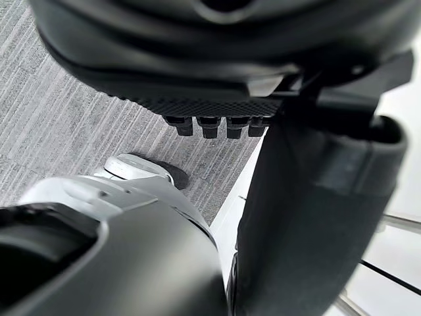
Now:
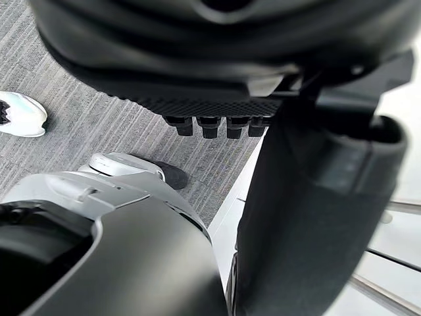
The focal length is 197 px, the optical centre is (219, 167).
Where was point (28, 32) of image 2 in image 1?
[28, 35]
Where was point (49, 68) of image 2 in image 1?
[49, 70]
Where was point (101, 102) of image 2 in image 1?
[102, 102]
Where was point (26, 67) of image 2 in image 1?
[28, 70]
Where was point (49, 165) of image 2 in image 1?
[54, 166]
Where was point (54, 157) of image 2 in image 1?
[59, 158]
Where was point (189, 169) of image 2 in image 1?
[190, 166]
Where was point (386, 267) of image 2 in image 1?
[376, 284]
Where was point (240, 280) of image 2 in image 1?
on the gripper
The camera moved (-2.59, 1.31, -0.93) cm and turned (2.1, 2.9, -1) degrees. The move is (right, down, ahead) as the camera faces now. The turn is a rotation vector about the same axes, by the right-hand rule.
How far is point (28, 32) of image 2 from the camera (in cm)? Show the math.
Match in image 1: (28, 35)
Lens distortion: too large to triangulate
Depth by eye ≈ 53.3 cm
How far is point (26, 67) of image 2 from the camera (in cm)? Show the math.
Match in image 1: (28, 70)
Lens distortion: small
Without the rotation = (28, 70) rotated by (-2.1, -2.9, 1) degrees = (13, 71)
Disparity in x = 13 - 26 = -13 px
Pixels from centre = 13 - 219 = -206 px
Depth = (focal length · move right - pixels from centre · move ahead) / disparity = (197 · (-2.59) - (-206) · (-0.93)) / (-13) = (-510.23 - 191.58) / (-13) = -701.81 / (-13) = 54.0 cm
